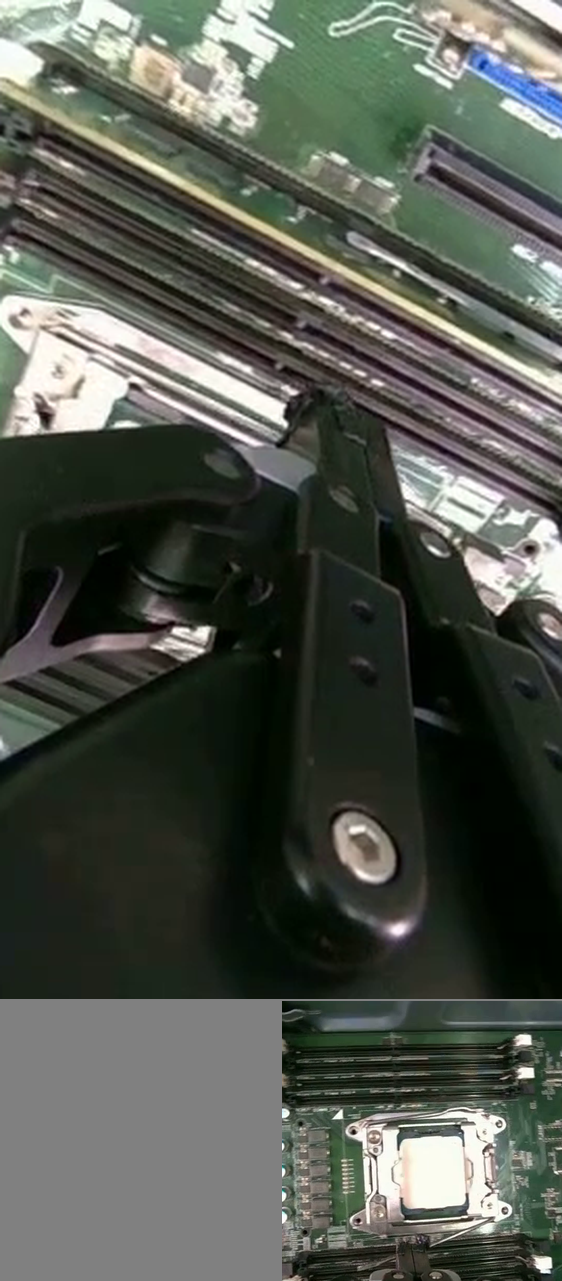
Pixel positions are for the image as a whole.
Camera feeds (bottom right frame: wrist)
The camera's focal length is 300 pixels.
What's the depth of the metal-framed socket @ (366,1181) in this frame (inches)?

Approx. 7.1 inches

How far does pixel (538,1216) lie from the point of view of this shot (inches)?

Approx. 8.0 inches

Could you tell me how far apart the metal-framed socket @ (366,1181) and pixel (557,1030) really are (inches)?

Approx. 6.6 inches

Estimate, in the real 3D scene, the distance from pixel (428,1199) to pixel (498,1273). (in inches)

Approx. 2.6 inches

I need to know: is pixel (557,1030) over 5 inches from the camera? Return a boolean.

True

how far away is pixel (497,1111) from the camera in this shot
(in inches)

Approx. 8.0 inches

